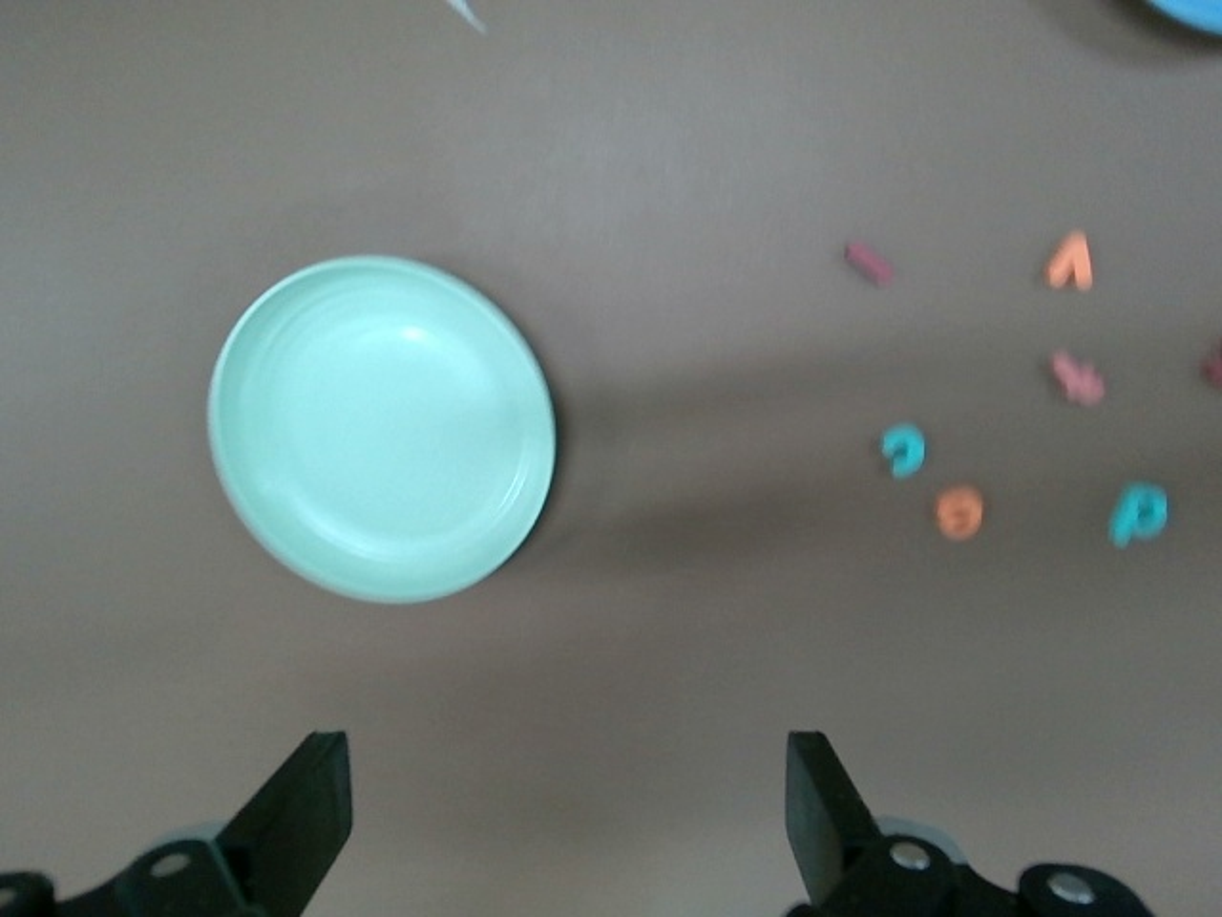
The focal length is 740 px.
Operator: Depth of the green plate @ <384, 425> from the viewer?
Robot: 0.432 m
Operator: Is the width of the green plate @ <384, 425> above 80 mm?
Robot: Yep
